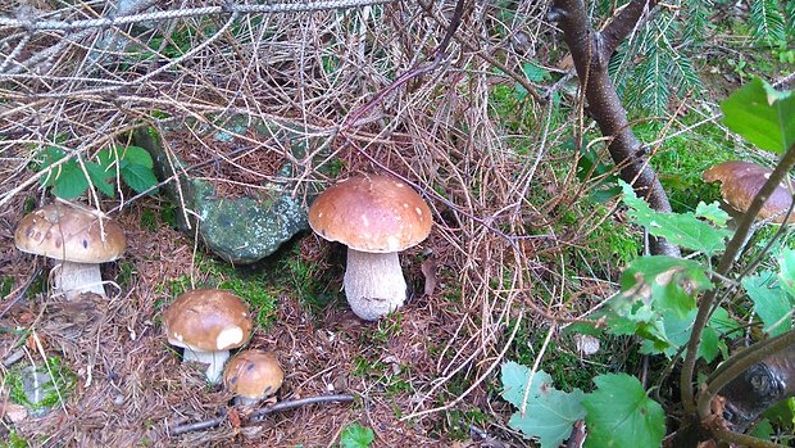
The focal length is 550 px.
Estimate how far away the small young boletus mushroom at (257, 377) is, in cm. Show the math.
Opposite edges: (222, 375), (284, 375)
True span ≈ 5.4 cm
Apparent span = 284 - 222 = 62 px
Distance from the camera = focal length × true span / apparent span = 550 × 5.4 / 62 = 47.9 cm
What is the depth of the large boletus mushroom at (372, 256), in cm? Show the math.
Opposite edges: (341, 180), (403, 305)
True span ≈ 12.4 cm
Apparent span = √((403 - 341)² + (305 - 180)²) = 140 px
Distance from the camera = focal length × true span / apparent span = 550 × 12.4 / 140 = 48.7 cm
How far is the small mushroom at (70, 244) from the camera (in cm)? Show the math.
Opposite edges: (14, 244), (126, 244)
True span ≈ 10.5 cm
Apparent span = 126 - 14 = 112 px
Distance from the camera = focal length × true span / apparent span = 550 × 10.5 / 112 = 51.6 cm
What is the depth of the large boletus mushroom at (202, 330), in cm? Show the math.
Opposite edges: (178, 296), (240, 348)
True span ≈ 7.3 cm
Apparent span = √((240 - 178)² + (348 - 296)²) = 81 px
Distance from the camera = focal length × true span / apparent span = 550 × 7.3 / 81 = 49.6 cm
